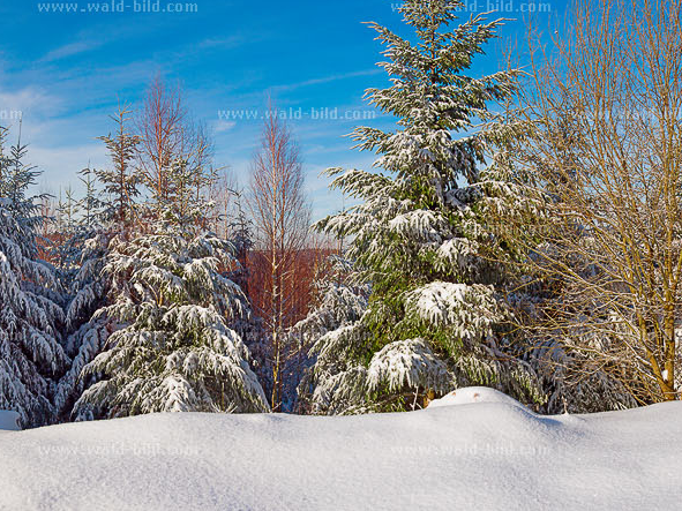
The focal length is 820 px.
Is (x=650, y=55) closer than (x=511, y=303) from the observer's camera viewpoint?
Yes

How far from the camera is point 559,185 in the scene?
33.5 ft

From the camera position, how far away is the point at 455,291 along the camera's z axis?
11.3 m

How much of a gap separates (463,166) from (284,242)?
380 inches

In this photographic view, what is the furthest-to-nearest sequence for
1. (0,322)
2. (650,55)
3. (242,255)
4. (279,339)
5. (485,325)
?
(242,255), (279,339), (0,322), (485,325), (650,55)

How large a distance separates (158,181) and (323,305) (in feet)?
16.8

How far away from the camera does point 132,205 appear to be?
705 inches

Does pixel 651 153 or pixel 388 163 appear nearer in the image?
pixel 651 153

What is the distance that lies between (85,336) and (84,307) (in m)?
1.12

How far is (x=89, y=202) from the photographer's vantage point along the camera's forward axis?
19.2 meters

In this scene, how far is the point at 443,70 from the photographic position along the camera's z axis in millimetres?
12331

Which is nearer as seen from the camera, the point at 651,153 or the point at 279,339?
the point at 651,153

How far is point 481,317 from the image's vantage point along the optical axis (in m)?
11.4

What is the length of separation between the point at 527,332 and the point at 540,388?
40.4 inches

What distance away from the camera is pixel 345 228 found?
12.5 m

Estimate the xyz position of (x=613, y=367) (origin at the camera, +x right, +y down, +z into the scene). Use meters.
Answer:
(3.61, 1.55, 12.60)

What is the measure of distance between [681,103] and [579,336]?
2998 mm

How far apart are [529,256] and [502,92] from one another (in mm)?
2425

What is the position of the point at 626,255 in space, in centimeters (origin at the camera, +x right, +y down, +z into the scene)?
(305, -1, 1014)

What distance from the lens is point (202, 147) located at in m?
21.2

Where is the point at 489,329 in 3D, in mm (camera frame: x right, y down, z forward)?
(1899, 1008, 11998)

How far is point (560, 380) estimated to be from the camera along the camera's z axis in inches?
489

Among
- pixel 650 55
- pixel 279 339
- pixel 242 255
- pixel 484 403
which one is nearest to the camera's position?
pixel 484 403
